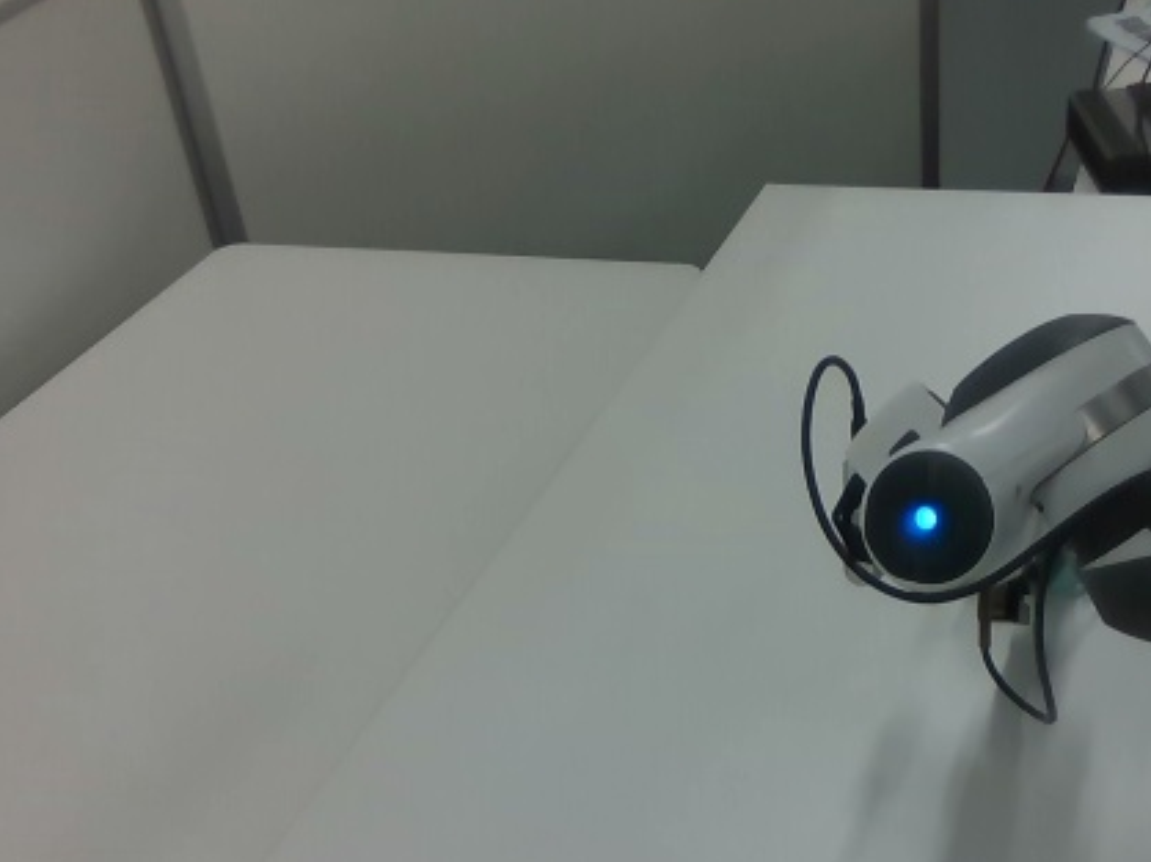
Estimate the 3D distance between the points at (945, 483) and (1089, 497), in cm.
7.6
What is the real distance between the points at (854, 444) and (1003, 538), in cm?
18.5
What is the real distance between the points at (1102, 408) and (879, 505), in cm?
12.1
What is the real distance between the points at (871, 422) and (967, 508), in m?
0.183
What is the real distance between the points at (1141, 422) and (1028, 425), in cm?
5.6
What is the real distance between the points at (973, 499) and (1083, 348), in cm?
9.8
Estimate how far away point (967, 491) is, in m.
0.832
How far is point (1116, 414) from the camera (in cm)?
84.0
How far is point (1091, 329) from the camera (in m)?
0.854
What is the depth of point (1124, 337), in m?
0.853
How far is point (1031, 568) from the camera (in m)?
0.987
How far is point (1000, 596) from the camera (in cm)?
107.9
